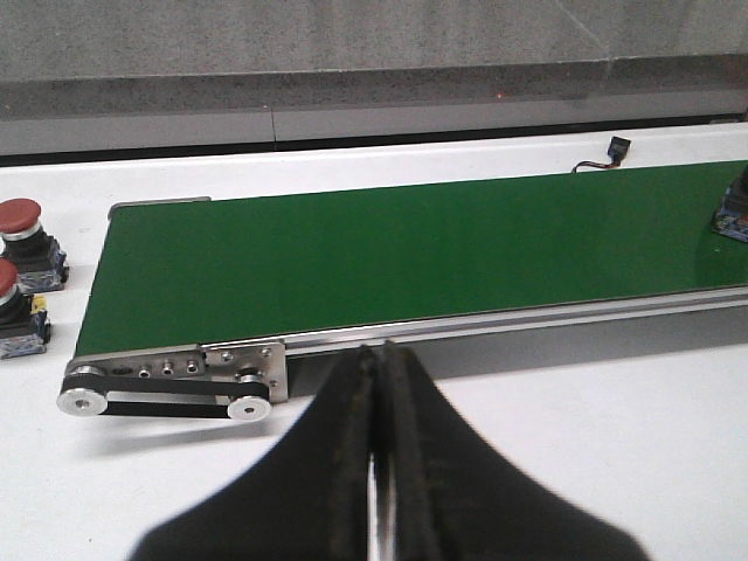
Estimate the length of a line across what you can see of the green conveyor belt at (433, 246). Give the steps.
Real span ≈ 46.9 cm
Edges: (94, 282), (709, 218)
Span in pixels = sqrt((709 - 94)^2 + (282 - 218)^2) = 618 px
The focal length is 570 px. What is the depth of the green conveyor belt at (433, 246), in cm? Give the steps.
Depth = focal length * real span / span in pixels = 570 * 46.9 / 618 = 43.3 cm
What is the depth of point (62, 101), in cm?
57.0
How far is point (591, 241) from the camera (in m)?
0.444
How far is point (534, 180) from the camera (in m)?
0.498
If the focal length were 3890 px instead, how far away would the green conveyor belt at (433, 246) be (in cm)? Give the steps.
Depth = focal length * real span / span in pixels = 3890 * 46.9 / 618 = 295.2 cm
